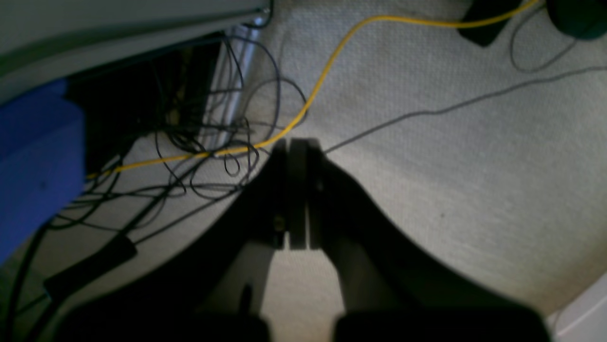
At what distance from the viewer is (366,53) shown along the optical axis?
1.801 feet

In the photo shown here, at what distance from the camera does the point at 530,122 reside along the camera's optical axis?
63.7 centimetres

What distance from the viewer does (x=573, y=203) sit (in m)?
0.790

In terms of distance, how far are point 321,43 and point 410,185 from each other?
0.459 meters

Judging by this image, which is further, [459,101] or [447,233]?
[447,233]

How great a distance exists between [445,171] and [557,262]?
692 millimetres

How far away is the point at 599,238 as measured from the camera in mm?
884

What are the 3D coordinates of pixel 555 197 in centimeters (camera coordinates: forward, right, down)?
(77.8, 76.1, 8.0)

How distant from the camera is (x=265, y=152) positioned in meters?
0.678

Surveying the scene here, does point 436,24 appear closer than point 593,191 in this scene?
Yes

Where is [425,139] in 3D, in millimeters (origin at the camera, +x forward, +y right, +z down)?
(666, 310, -81)

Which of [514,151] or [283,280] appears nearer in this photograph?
[514,151]

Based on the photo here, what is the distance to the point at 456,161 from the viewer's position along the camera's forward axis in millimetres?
704

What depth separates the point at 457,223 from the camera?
0.840 metres

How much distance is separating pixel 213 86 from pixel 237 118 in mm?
98

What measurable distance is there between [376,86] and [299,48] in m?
0.191

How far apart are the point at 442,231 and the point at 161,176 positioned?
88.8cm

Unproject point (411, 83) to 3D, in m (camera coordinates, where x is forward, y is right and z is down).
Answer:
(0.584, 0.243, -0.198)

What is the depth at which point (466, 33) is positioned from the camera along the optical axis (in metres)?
0.519

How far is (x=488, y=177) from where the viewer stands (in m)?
0.734

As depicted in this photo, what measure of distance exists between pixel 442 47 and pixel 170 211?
856 mm
